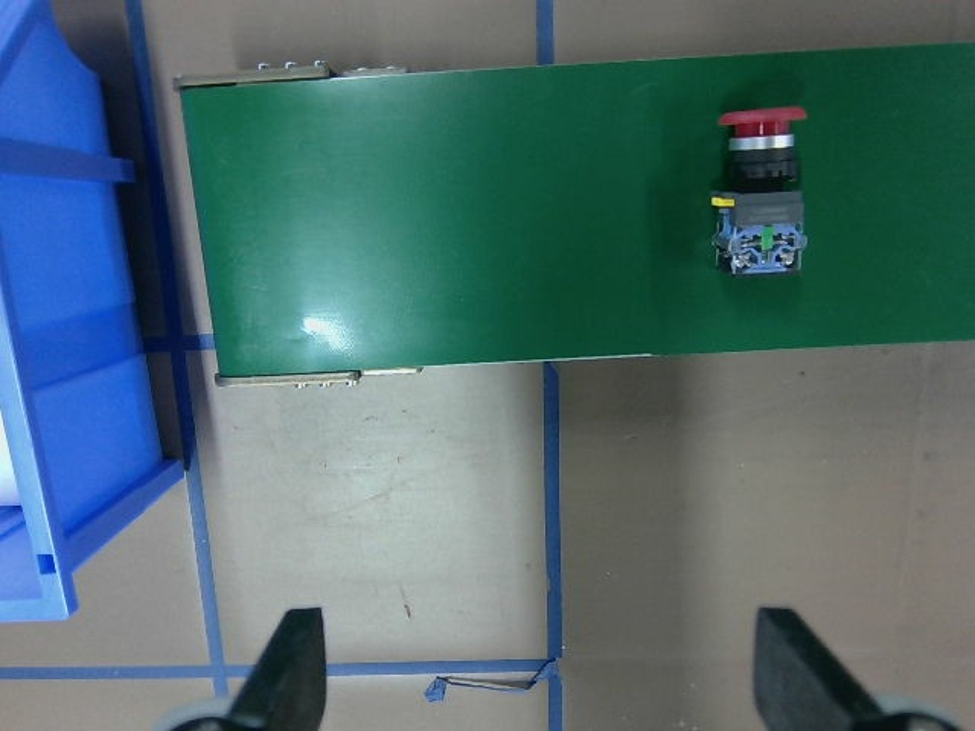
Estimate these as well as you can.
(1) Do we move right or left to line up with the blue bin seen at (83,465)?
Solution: Left.
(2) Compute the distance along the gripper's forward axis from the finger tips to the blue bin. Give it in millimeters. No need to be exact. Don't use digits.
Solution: Two hundred fourteen millimetres.
